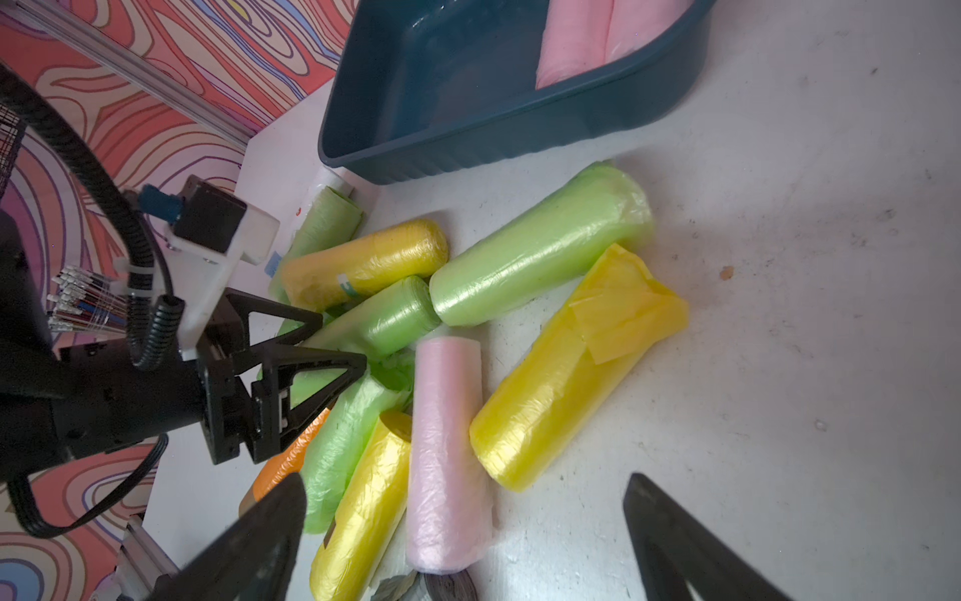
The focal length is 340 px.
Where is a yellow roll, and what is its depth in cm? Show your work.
Pixel: (622, 311)
Endpoints: (481, 462), (654, 279)
Span in the image = √((654 − 481)² + (462 − 279)²) = 252 px
Real span ≈ 13.8 cm
Depth = focal length × real span ÷ span in the image = 340 × 13.8 ÷ 252 = 18.6 cm
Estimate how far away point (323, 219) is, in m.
0.383
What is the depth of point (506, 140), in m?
0.265
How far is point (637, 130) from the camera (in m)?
0.239
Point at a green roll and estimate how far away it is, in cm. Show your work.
Pixel: (545, 249)
Endpoints: (431, 297), (644, 191)
Span in the image = √((644 − 431)² + (297 − 191)²) = 238 px
Real span ≈ 15.4 cm
Depth = focal length × real span ÷ span in the image = 340 × 15.4 ÷ 238 = 22.0 cm
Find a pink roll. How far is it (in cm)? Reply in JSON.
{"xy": [452, 485], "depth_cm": 21.4}
